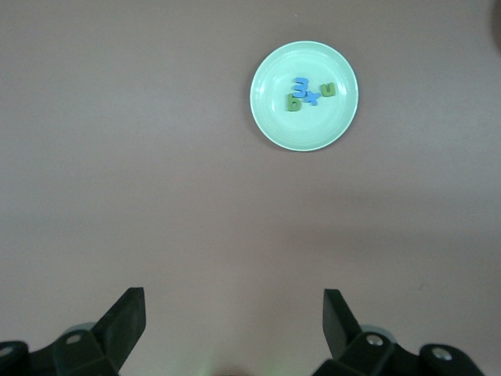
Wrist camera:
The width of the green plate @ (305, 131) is 20 centimetres.
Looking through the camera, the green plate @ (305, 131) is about 59 centimetres away.
